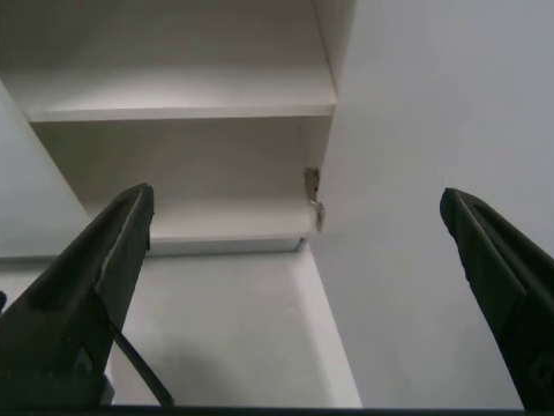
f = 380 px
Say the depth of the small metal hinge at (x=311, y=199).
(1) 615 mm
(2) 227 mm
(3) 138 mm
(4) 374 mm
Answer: 1
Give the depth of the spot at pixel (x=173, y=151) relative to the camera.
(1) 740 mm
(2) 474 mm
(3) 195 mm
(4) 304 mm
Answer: 1
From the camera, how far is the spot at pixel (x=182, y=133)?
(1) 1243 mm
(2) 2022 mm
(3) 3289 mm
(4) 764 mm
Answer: 4
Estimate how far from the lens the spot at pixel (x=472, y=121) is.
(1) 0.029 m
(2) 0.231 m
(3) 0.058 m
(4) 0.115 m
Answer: 2
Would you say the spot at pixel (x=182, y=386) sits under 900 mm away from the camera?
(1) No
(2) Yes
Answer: 2
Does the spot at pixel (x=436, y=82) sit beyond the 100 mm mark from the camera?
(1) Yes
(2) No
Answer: 1
